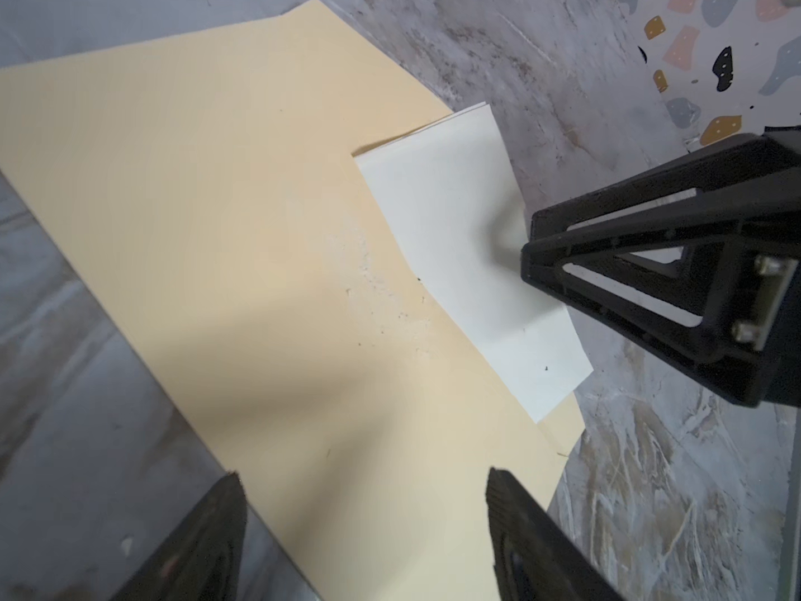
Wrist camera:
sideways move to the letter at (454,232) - right: 41 mm
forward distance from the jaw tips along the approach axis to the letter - 101 mm
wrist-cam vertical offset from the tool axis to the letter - up: 30 mm
